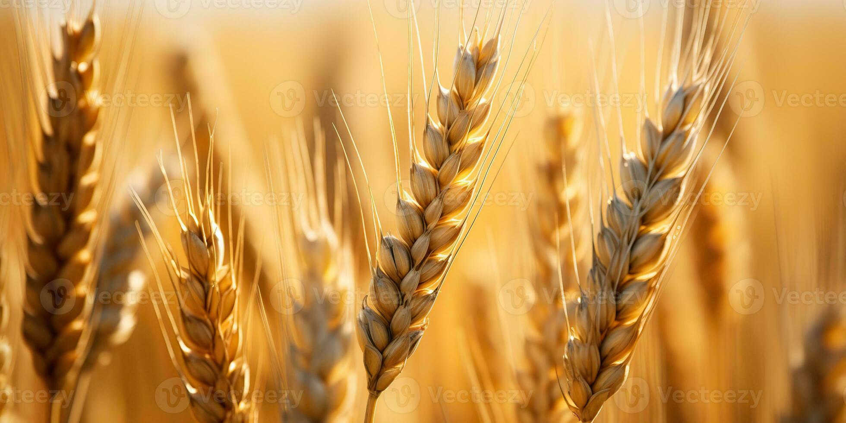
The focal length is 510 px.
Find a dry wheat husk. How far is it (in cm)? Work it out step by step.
Location: (58, 218)
Opposite edges: (48, 383), (91, 13)
Size in pixels = sqrt((91 - 48)^2 + (383 - 13)^2) = 372 px
Real size ≈ 8.8 cm
Distance = focal length * real size / size in pixels = 510 * 8.8 / 372 = 12.1 cm
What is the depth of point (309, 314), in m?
0.112
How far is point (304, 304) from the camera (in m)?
0.113
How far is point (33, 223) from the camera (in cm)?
11.8
